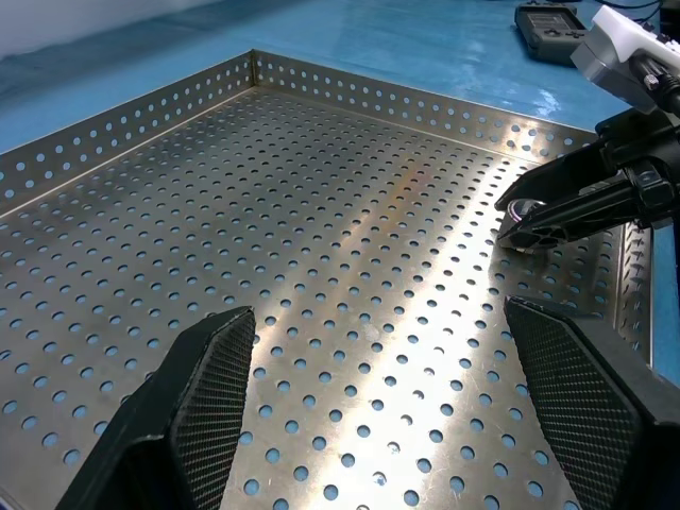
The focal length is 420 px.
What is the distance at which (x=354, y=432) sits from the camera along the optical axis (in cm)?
18.1

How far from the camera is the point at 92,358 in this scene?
20.0cm

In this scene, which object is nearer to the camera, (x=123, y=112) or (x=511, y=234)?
(x=511, y=234)

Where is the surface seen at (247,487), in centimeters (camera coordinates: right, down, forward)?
(-3.7, 9.2, 16.4)

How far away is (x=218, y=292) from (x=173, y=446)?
0.581 feet

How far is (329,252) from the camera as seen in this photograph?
25.9 centimetres

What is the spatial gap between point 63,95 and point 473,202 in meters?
0.418

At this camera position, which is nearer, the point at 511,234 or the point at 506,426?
the point at 506,426

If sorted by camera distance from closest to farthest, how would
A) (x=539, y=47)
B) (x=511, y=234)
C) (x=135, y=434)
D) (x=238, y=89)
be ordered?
(x=135, y=434), (x=511, y=234), (x=238, y=89), (x=539, y=47)

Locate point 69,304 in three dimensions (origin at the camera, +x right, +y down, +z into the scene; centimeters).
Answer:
(-14.6, 2.6, 22.3)

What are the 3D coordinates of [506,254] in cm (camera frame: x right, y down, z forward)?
(10.7, -0.2, 26.9)

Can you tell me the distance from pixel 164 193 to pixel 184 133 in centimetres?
9.3

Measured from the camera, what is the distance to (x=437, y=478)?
16.9 cm

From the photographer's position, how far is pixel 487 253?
0.267 m

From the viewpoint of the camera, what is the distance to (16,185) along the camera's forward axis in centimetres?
28.0

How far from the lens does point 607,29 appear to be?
0.612 feet

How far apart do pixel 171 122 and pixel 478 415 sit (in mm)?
338

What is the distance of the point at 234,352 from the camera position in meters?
0.090

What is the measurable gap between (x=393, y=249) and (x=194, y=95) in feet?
0.829

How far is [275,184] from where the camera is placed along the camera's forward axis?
31.1 centimetres

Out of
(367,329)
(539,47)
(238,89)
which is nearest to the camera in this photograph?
(367,329)

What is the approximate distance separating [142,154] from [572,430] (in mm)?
349

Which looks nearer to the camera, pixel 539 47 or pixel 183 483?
pixel 183 483
